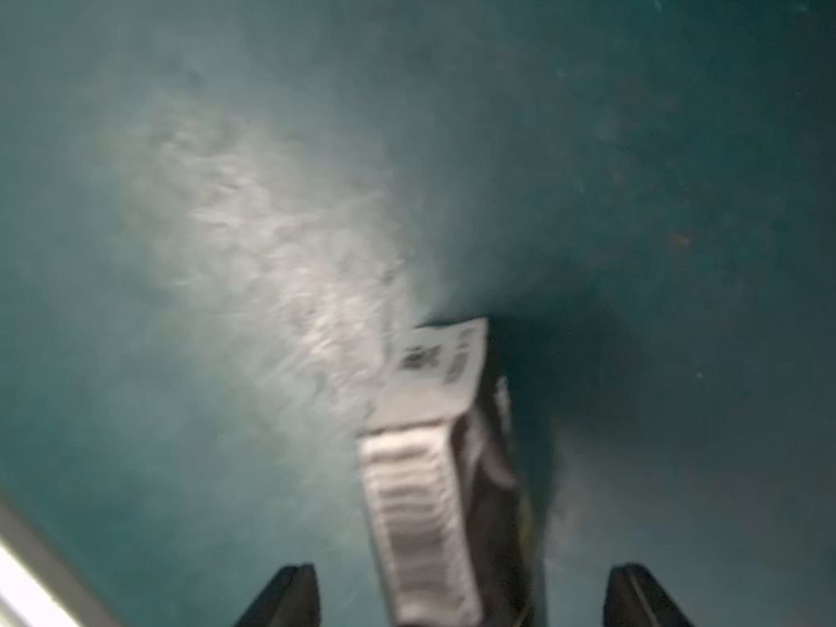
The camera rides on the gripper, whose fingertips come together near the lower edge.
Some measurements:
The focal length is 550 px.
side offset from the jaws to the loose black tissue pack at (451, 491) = 0.2 cm to the right
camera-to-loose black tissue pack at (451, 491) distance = 8.0 cm
